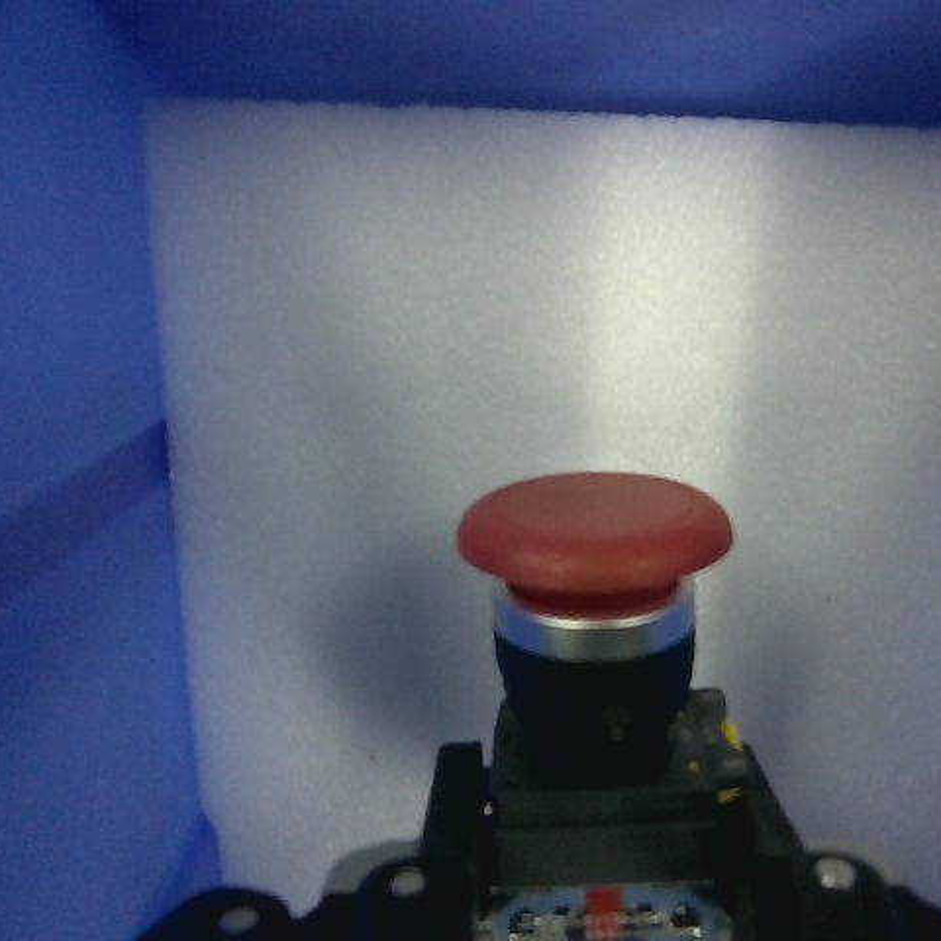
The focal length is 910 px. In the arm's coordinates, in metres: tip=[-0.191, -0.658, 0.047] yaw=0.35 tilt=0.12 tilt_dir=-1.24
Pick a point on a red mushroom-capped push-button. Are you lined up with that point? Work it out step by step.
Red mushroom-capped push-button: at (583, 544)
Where the gripper would land: (594, 798)
Offset right in the image: about -0.002 m
Offset up in the image: about 0.053 m
Image right, in the arm's axes = (cos(yaw), sin(yaw)) = (cos(0.35), sin(0.35)) = (0.939, 0.343)
Image up, in the arm's axes = (-sin(yaw), cos(yaw)) = (-0.343, 0.939)
Move = offset right * image right + offset up * image up = -0.002 * (0.939, 0.343) + 0.053 * (-0.343, 0.939) = (-0.020, 0.049) m
Goal = tip + move = (-0.191, -0.658) + (-0.020, 0.049) = (-0.211, -0.609) m
Length of the move = sqrt((-0.020)^2 + 0.049^2) = 0.053 m
Lined up (within 0.02 m)? 0.053 >= 0.02, so no
